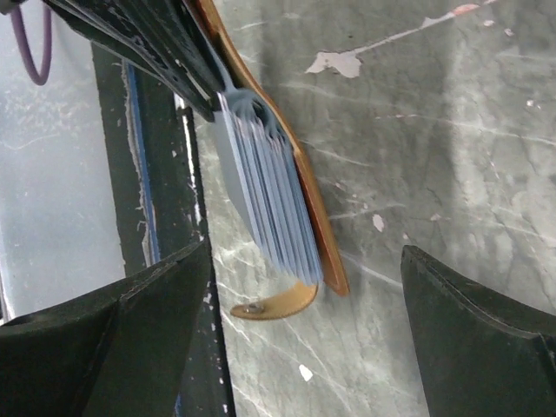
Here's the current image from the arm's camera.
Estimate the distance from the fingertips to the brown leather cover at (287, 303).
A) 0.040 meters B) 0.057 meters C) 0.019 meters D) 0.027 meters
B
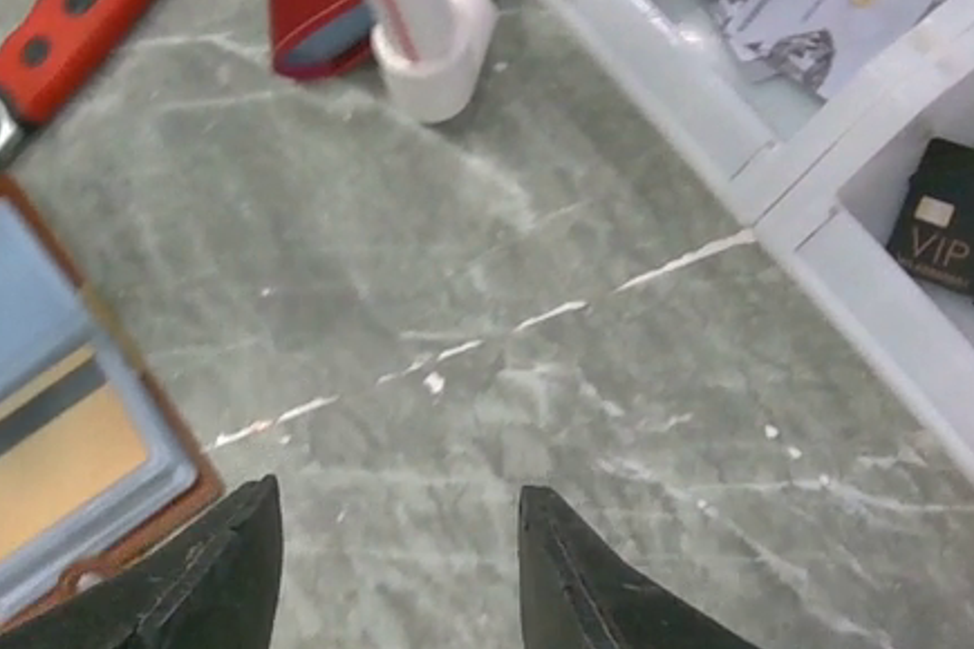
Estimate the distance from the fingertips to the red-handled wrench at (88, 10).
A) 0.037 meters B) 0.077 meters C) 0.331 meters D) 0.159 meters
C
